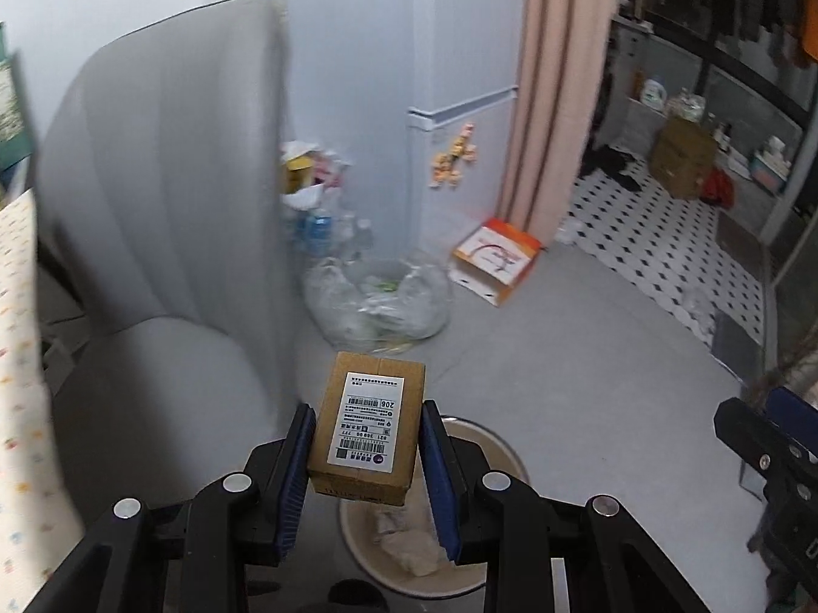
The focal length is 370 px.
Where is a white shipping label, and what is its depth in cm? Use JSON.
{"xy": [365, 433], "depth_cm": 11.1}
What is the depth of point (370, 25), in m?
0.621
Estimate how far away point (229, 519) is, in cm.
6.5
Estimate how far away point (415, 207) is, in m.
0.908
